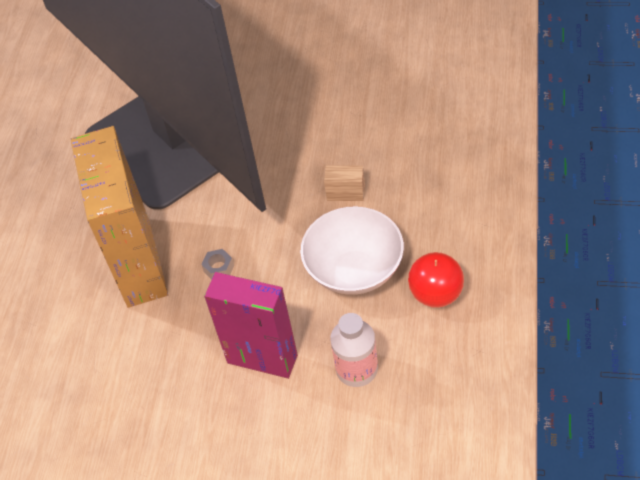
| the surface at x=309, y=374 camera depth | 4.4 feet |
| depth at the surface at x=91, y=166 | 4.4 feet |
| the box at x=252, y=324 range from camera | 4.1 feet |
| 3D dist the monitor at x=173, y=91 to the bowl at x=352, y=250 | 1.1 feet |
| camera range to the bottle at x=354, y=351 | 4.2 feet |
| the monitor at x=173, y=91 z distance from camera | 4.6 feet |
